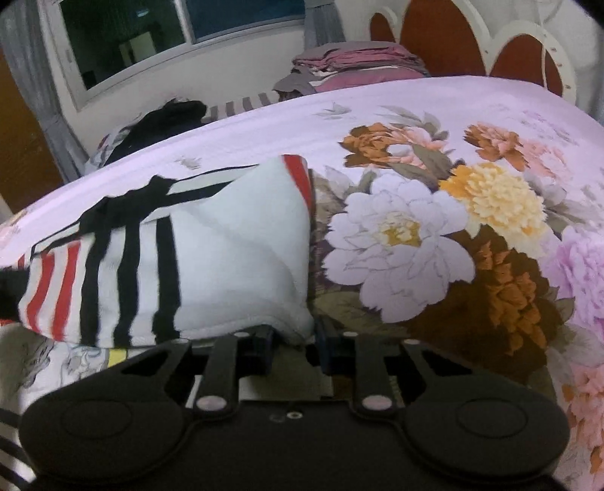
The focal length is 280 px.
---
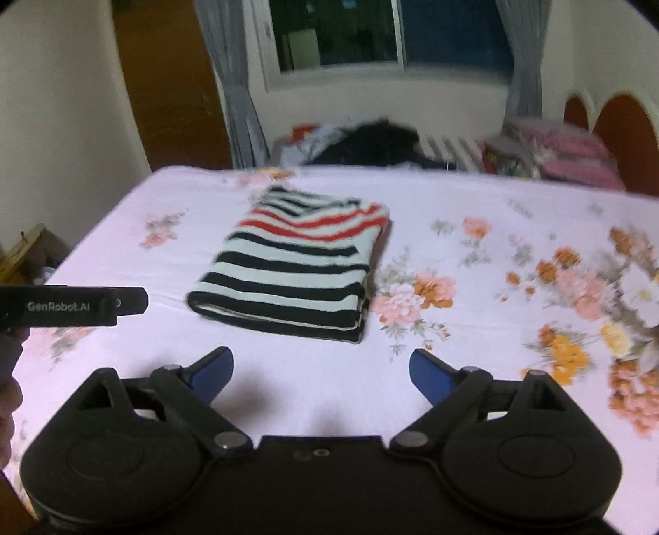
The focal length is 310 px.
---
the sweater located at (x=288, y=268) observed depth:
367 mm.
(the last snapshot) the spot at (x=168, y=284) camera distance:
431 mm.
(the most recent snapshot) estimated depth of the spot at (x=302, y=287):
343 mm.
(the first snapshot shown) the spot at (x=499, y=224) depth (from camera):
192 mm.
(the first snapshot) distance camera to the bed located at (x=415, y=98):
381 mm.
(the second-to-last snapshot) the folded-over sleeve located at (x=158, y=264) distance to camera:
217 mm.
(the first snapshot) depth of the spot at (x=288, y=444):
45 mm.
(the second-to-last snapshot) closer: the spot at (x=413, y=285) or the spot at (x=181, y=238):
The spot at (x=413, y=285).
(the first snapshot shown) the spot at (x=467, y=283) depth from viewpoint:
167 mm.
